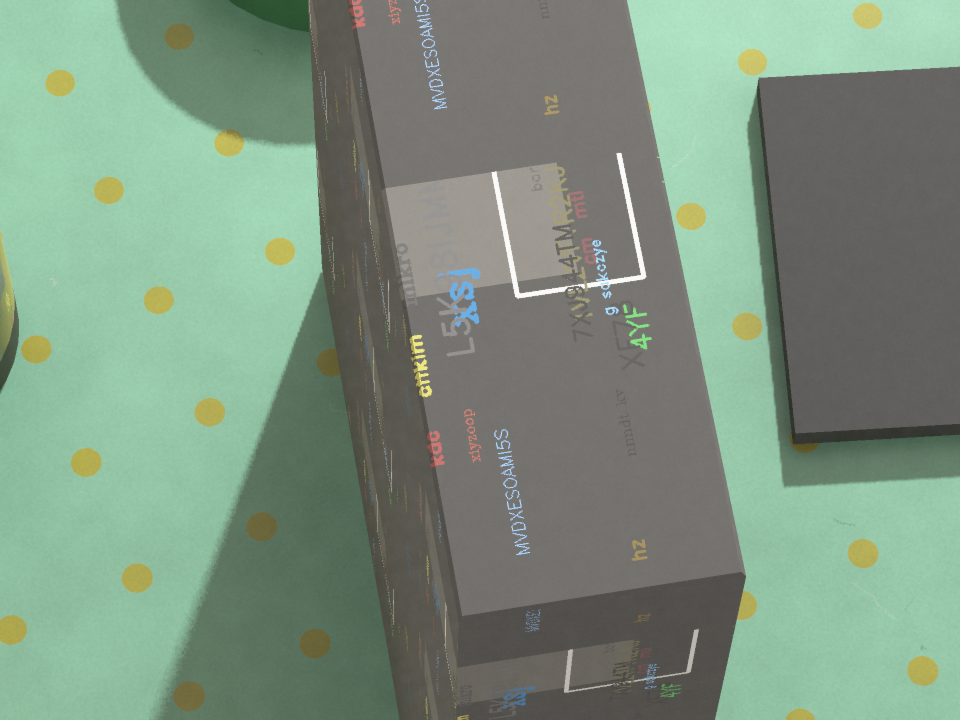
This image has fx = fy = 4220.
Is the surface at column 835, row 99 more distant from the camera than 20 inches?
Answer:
yes
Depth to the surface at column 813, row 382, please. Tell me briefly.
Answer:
43.6 inches, roughly.
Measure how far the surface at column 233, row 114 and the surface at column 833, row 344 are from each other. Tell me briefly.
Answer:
It comes to 6.9 inches.
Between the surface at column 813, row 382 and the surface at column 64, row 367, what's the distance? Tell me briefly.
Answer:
approx 7.8 inches
